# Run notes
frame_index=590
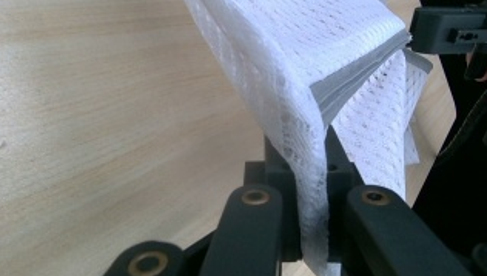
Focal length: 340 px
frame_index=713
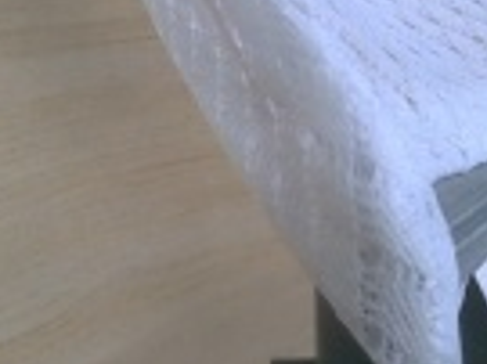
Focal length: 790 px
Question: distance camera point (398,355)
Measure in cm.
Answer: 8.3 cm.

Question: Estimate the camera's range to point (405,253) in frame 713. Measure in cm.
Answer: 8.6 cm.

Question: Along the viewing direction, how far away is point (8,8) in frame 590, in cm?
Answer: 10.7 cm.

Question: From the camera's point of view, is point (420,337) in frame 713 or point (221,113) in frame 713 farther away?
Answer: Point (221,113) in frame 713.

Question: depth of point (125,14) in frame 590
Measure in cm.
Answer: 13.5 cm.

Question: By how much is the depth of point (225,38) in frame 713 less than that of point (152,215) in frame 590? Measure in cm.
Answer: 2.3 cm.

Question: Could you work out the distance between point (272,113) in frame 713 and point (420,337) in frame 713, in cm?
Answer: 3.5 cm.

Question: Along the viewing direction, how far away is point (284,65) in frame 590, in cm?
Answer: 8.9 cm.

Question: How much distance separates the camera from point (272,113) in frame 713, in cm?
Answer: 10.1 cm.

